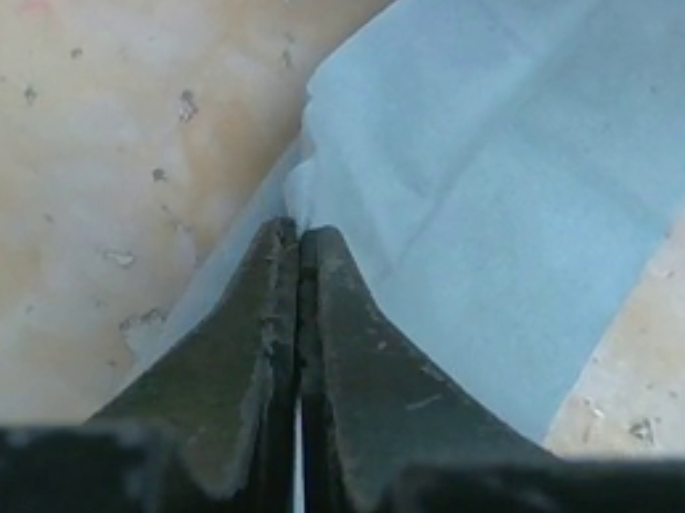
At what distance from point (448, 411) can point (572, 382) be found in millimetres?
113

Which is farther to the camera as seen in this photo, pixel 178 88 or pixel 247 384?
pixel 178 88

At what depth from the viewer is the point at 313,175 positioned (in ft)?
0.55

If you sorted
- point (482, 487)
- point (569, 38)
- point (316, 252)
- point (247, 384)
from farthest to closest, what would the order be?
point (569, 38)
point (316, 252)
point (247, 384)
point (482, 487)

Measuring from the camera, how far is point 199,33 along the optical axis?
0.19m

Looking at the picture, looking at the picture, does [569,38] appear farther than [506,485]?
Yes

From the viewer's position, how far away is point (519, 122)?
20.3cm

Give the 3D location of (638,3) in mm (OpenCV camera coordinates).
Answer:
(62, -53, 215)

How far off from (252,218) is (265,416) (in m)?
0.10

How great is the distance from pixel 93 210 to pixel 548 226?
3.35 inches

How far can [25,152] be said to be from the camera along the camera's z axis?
0.597ft

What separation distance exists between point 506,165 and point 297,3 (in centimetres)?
5.1

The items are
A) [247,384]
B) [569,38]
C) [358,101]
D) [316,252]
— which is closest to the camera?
[247,384]

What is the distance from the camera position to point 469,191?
197mm

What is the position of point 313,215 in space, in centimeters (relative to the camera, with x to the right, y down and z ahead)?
(-0.5, -0.7, 16.4)

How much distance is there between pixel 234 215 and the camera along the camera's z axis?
18.7 centimetres

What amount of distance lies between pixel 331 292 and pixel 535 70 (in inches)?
3.88

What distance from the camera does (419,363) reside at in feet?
0.32

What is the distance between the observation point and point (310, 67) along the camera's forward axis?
197mm

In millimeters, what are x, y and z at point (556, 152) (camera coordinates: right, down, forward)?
(42, -21, 203)

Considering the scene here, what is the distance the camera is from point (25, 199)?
7.10 inches

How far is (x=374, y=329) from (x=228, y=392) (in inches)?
0.82
